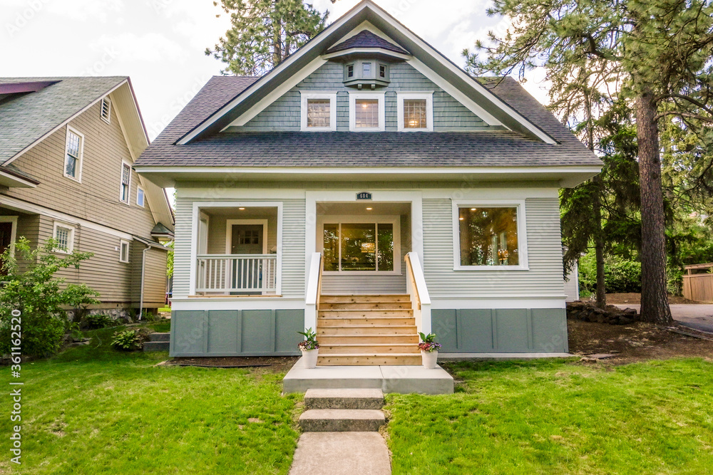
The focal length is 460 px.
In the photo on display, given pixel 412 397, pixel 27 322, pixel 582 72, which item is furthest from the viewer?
pixel 582 72

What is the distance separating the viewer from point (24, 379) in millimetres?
6684

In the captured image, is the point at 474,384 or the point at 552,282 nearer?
the point at 474,384

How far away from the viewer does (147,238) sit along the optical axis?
16750 millimetres

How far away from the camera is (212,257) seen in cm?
892

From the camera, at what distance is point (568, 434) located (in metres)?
4.63

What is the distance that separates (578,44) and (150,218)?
14844mm

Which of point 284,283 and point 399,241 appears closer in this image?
point 284,283

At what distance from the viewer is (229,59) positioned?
19.5m

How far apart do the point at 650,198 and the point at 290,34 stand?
15.1 meters

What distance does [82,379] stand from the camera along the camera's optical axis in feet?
21.8

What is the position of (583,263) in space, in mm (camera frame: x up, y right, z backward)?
(-1520, 13448, -27141)

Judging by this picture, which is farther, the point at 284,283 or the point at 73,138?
the point at 73,138

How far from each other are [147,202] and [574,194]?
47.2 ft

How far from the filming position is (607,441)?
4.46 meters

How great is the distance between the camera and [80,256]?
29.0ft

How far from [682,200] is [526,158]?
7.28 m

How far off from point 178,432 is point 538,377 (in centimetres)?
495

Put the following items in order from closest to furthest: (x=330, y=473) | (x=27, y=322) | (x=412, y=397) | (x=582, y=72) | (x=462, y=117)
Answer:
(x=330, y=473), (x=412, y=397), (x=27, y=322), (x=462, y=117), (x=582, y=72)

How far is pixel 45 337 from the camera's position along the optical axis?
8391 millimetres

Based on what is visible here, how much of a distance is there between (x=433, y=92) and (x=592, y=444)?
7812 mm

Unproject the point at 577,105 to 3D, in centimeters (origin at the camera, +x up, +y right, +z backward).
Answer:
(391, 650, -1350)

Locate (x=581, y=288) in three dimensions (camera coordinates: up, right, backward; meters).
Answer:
(-2.84, 12.62, -25.72)
